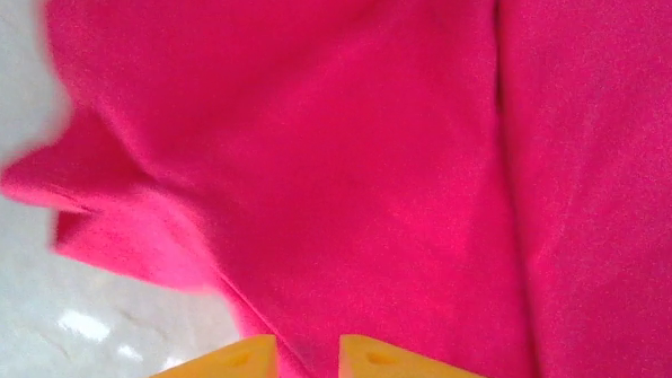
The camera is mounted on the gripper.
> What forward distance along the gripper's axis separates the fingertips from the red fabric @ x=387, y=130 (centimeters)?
Approx. 12cm.
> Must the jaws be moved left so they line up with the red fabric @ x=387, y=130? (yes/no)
no
